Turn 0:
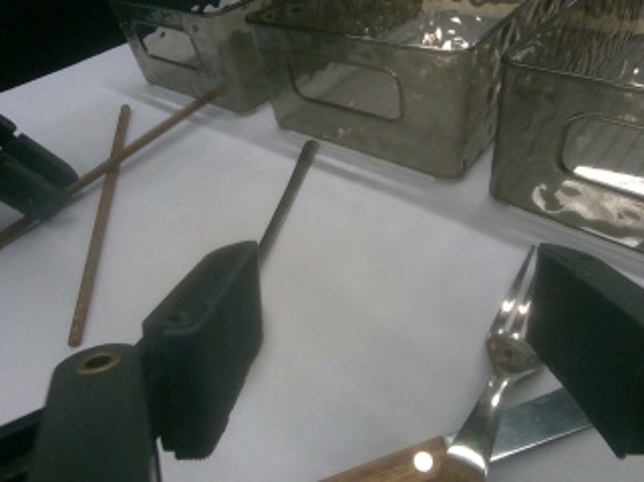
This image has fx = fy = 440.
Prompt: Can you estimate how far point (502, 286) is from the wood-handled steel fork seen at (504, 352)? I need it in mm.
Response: 37 mm.

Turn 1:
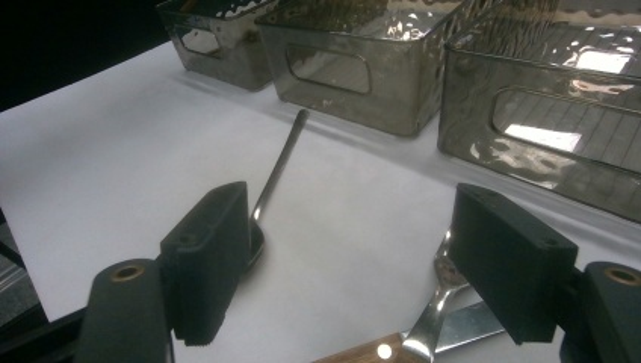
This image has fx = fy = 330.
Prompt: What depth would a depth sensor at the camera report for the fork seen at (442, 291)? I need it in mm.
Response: 161 mm.

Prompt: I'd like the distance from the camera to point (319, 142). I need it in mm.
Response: 270 mm.

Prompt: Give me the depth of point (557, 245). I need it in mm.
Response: 67 mm.

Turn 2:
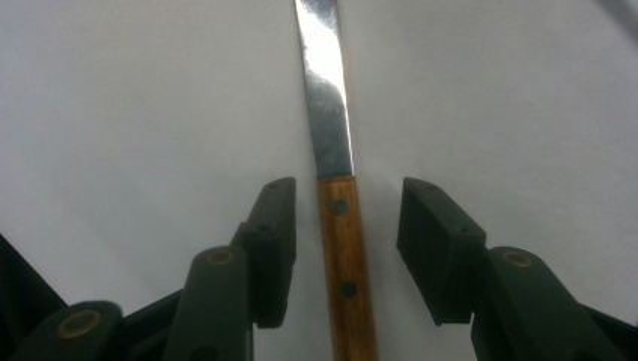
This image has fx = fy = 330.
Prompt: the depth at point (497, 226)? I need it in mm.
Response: 118 mm.

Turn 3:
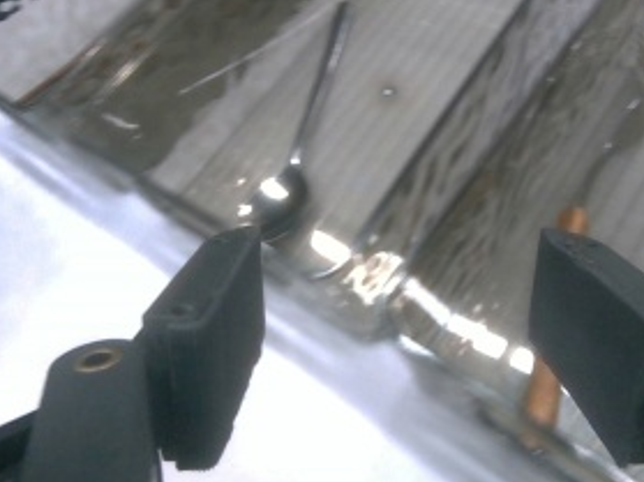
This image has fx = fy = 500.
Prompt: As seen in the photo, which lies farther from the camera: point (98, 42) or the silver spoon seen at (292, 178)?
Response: Point (98, 42).

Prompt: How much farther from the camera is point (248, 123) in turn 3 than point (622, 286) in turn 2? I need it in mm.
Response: 188 mm.

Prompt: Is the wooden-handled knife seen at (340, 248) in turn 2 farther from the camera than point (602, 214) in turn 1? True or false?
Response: False.

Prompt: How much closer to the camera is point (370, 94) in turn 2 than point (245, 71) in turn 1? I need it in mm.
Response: 218 mm.

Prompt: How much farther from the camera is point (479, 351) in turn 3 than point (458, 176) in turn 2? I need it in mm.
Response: 86 mm.

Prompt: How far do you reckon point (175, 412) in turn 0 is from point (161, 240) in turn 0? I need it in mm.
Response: 202 mm.

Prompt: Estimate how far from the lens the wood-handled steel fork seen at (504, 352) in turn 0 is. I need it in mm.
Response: 167 mm.

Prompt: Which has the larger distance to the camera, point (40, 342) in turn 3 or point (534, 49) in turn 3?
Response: Point (40, 342) in turn 3.

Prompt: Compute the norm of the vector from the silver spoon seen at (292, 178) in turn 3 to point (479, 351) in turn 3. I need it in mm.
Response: 128 mm.

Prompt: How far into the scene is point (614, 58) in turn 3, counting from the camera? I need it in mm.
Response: 237 mm.

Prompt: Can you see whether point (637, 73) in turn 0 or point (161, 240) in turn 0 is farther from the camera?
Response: Point (637, 73) in turn 0.

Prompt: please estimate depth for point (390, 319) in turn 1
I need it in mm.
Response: 160 mm.

